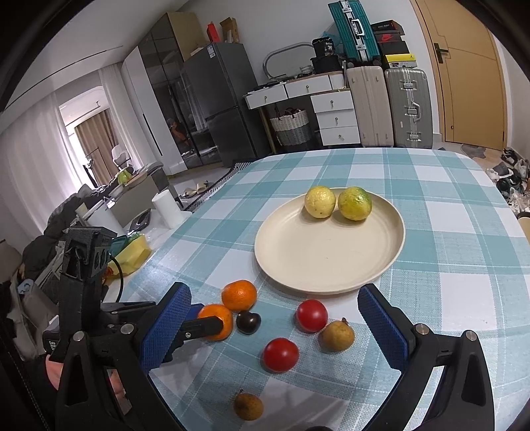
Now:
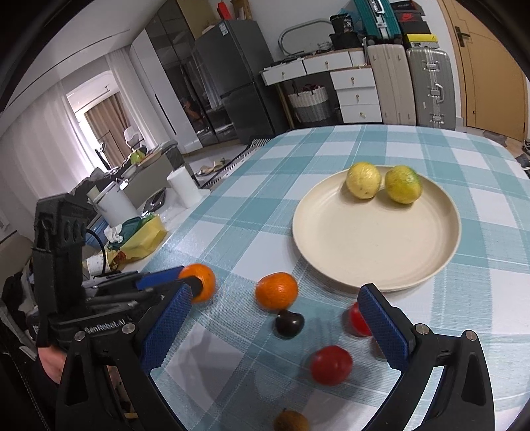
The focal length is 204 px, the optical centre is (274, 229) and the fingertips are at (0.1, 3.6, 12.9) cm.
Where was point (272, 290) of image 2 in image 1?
[233, 294]
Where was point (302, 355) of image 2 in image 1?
[258, 348]
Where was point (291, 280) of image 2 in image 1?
[250, 286]
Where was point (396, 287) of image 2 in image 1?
[339, 291]
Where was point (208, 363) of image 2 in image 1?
[183, 358]
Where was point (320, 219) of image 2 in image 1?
[280, 237]
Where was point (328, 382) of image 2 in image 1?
[278, 369]
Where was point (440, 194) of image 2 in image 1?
[391, 209]
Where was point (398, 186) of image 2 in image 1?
[348, 206]
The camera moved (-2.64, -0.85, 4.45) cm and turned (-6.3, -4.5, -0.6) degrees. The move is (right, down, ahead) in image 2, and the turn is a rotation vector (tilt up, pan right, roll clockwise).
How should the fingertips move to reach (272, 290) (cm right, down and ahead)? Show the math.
In image 1: (233, 294)
Lens distortion: too large to triangulate
Estimated depth ≈ 17.7 cm
Right of the camera ≈ -0.2 cm
Down from the camera ≈ 5.5 cm
From the fingertips = (right, down, depth) - fingertips = (-0.2, 5.5, 17.7) - (0.1, 3.6, 12.9) = (-0.3, 1.9, 4.8) cm
Between the fingers? no
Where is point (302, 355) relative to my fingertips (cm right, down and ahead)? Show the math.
In image 1: (258, 348)
Lens distortion: large, but it mostly cancels out here
Without the rotation = (258, 348) rotated by (6.3, 4.5, 0.6) degrees = (273, 319)
Shift in y = 319 - 355 = -36 px
Pixels from centre = 319 - 229 = 90 px
Depth = (focal length * move down - pixels from centre * move ahead) / shift = (204 * (-0.85) - 90 * 4.45) / (-36) = (-173.4 - 400.5) / (-36) = -573.9 / (-36) = 15.9 cm
Right of the camera ≈ 2.5 cm
Down from the camera ≈ 11.5 cm
From the fingertips = (right, down, depth) - fingertips = (2.5, 11.5, 15.9) - (0.1, 3.6, 12.9) = (2.4, 7.9, 3.0) cm
Between the fingers? no
